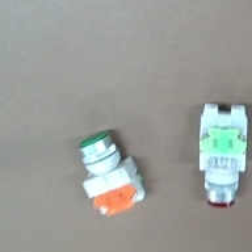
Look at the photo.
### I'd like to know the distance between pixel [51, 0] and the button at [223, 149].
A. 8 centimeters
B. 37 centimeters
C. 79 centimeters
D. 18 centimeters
D

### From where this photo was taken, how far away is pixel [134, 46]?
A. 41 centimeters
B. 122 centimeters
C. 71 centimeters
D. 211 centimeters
A

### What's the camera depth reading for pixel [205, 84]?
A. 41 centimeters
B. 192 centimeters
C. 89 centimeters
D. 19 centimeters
A

